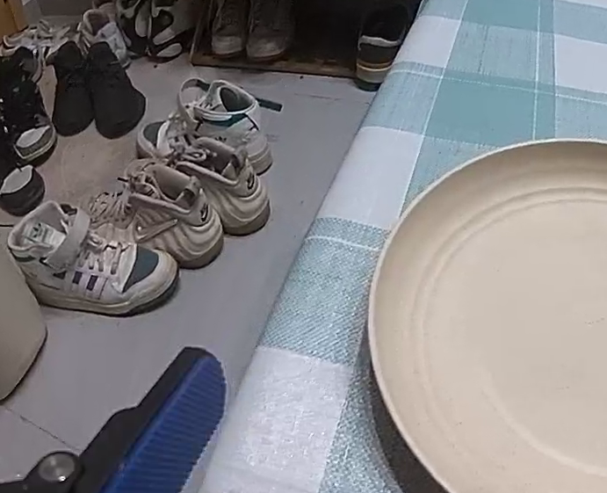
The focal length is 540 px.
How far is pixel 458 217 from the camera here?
0.227 m

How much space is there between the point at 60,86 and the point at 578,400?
1258mm

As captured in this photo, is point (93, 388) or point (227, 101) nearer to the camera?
point (93, 388)

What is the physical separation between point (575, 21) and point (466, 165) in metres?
0.248

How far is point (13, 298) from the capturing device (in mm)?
710

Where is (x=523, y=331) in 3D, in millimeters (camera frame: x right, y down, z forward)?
(84, 35, 197)

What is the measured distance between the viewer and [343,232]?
0.250 metres

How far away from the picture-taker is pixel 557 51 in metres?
0.339

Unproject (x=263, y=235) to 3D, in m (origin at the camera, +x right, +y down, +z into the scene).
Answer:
(-0.066, -0.018, 0.869)

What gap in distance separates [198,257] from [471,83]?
1.871 feet

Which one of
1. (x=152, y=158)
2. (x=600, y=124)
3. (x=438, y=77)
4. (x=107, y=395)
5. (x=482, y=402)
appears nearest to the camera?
(x=482, y=402)

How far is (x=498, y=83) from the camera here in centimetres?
31.7

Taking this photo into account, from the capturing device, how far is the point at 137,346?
760 mm

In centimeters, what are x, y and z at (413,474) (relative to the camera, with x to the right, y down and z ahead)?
(3.4, 8.0, 17.4)

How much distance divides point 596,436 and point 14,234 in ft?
2.682

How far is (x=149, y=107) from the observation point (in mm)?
1149

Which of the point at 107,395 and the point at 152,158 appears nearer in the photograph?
the point at 107,395

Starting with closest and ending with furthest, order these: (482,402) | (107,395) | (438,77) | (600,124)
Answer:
(482,402) → (600,124) → (438,77) → (107,395)

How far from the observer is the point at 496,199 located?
23.2 centimetres

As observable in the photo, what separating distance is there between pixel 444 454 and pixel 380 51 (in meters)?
0.987

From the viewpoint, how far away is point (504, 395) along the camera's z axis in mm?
182

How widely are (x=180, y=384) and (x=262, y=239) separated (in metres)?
0.761
